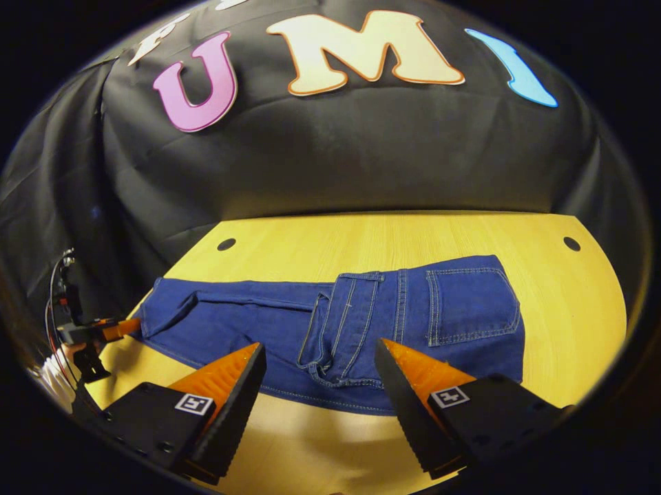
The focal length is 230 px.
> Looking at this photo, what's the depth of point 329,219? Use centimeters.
around 55.2cm
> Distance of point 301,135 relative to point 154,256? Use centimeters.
around 84.5cm
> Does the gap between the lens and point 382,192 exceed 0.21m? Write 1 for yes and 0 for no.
1
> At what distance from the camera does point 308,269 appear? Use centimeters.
around 41.9cm
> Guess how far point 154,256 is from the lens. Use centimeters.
around 74.5cm
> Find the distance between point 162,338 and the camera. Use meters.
around 0.272m
